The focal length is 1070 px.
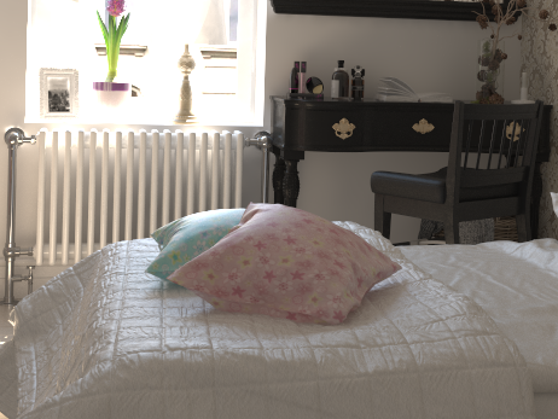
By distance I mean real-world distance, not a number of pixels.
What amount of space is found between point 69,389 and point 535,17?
3.21m

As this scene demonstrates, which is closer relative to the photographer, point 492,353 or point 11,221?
point 492,353

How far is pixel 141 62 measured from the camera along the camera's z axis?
454 cm

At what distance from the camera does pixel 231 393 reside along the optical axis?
5.65ft

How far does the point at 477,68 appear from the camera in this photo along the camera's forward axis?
430 centimetres

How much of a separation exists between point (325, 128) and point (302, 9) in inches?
23.9

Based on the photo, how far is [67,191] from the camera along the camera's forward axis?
415 centimetres

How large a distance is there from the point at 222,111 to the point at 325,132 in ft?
2.42

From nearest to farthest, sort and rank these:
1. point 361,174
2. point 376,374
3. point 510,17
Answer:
point 376,374
point 510,17
point 361,174

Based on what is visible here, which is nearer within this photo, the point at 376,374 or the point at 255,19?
the point at 376,374

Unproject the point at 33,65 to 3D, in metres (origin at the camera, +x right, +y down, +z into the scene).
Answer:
(-1.03, -0.60, 4.48)

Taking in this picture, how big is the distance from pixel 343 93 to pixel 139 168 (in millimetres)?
856

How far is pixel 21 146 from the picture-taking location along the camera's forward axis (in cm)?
426

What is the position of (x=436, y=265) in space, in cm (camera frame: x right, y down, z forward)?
(39, 14, 267)

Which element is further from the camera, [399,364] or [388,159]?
[388,159]

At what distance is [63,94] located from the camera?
14.2ft

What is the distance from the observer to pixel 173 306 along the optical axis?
2094mm

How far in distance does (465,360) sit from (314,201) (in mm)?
2753

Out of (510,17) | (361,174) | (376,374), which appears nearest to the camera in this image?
(376,374)

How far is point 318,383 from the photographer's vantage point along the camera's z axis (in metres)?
1.72

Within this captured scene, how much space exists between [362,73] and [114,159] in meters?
1.07

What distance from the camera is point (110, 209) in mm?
4358

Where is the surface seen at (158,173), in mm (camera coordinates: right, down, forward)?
(-486, -150, 4368)
